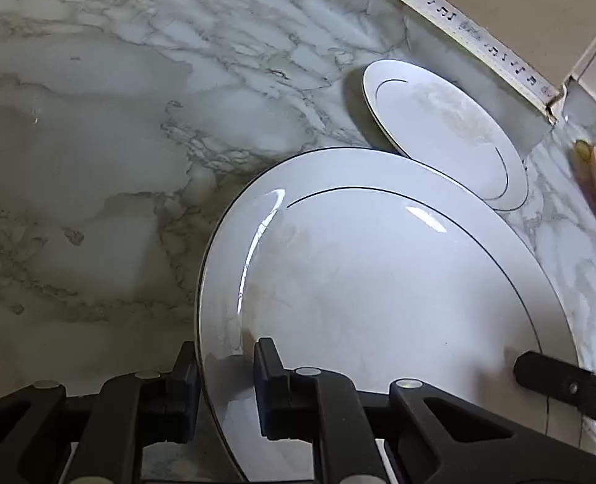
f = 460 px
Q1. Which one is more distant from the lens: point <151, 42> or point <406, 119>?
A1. Point <406, 119>.

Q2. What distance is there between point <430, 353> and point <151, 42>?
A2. 25.4 cm.

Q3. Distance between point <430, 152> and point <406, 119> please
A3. 3.4 cm.

